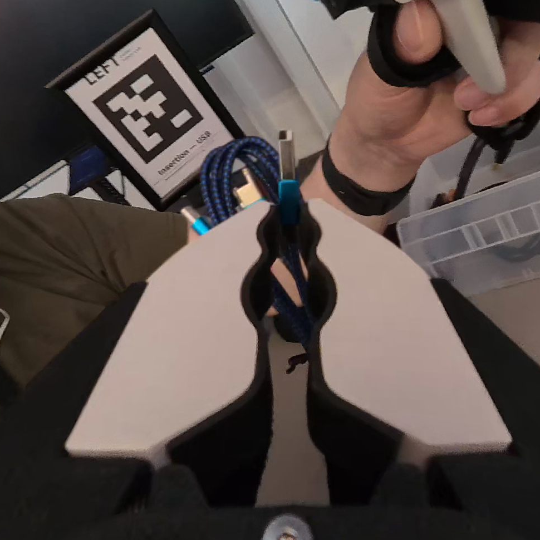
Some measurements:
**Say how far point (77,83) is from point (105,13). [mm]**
approx. 746 mm

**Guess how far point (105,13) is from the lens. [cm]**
approx. 136.4 cm

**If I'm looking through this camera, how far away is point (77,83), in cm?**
approx. 80.6 cm

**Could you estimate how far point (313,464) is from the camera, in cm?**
approx. 34.9 cm

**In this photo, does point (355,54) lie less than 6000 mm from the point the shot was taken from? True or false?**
true

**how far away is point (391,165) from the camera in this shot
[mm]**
approx. 258 mm

